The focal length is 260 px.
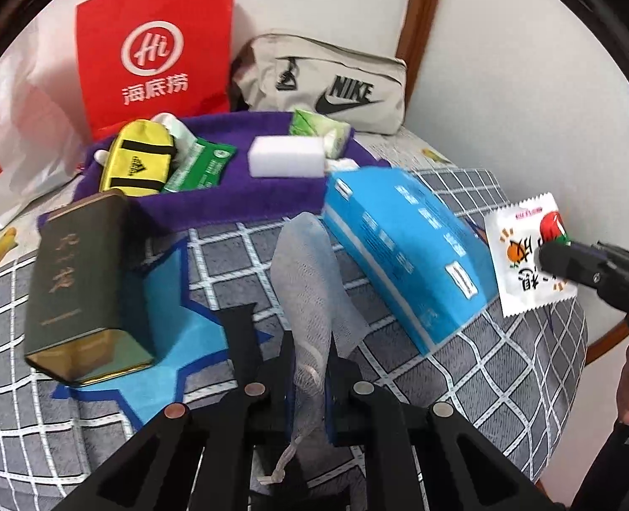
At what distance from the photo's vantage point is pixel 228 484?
0.038 meters

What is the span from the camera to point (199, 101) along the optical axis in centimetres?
30.7

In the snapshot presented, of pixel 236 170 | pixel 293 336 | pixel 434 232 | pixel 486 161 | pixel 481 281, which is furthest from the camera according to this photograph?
pixel 486 161

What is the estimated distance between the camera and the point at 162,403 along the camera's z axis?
11.7 cm

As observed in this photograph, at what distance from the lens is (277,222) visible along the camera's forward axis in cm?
23.3

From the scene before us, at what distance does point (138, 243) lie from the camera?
0.172 m

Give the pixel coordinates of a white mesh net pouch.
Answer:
(310, 275)

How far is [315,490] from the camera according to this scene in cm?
10.0

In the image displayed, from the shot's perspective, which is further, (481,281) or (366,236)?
(366,236)

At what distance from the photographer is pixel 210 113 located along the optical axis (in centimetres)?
33.1

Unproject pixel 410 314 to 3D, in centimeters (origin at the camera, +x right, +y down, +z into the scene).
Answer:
(6.9, 4.2, 17.3)

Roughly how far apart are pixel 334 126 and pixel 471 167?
456 mm

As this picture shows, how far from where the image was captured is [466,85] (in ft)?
1.501

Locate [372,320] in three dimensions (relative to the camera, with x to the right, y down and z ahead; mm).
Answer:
(44, 48, 186)

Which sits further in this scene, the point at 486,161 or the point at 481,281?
the point at 486,161

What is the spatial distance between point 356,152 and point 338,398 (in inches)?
11.62

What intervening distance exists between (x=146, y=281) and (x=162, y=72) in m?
0.295

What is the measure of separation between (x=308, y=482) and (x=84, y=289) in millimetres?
161
